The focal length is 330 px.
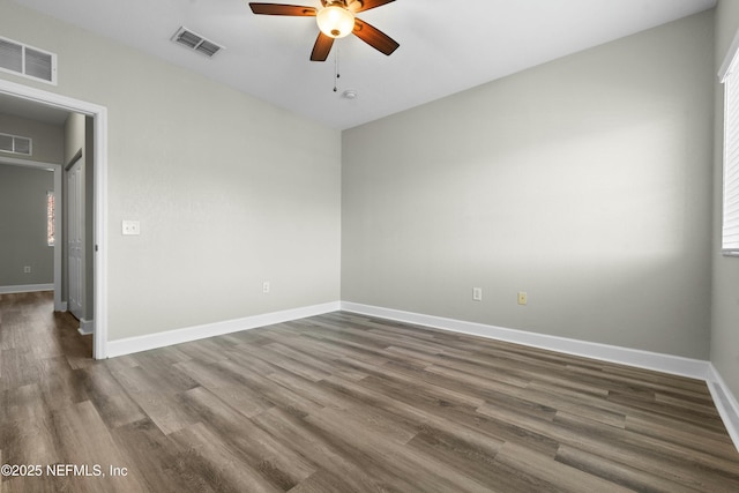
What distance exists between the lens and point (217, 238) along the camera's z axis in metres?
3.46

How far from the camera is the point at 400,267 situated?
162 inches

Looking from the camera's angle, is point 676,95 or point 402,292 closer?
point 676,95

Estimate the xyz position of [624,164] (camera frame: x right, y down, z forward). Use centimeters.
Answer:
(205, -66, 262)

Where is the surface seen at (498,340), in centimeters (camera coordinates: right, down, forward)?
(129, 94, 327)

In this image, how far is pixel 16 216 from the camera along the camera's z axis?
6.29 meters

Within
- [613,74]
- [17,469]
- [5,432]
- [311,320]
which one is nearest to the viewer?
[17,469]

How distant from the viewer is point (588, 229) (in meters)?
2.79

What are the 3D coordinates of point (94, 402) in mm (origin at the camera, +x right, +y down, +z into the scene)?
(-1638, 927, 1940)

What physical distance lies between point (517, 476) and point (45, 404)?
2558 millimetres

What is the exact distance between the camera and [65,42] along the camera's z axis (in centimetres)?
252

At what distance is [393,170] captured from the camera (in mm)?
4207

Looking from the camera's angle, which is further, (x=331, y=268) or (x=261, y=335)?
(x=331, y=268)

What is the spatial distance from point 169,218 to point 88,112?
102 centimetres

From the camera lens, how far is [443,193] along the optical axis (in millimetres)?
3730

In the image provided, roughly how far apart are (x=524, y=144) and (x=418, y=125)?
4.28 ft

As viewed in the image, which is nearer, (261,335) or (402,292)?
(261,335)

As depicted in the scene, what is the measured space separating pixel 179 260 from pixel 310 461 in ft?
8.18

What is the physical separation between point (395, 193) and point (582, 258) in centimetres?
218

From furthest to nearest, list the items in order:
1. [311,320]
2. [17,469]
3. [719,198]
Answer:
[311,320] → [719,198] → [17,469]

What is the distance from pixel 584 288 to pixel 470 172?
5.10ft

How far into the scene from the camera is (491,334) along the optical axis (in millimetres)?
3330

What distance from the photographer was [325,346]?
302 cm
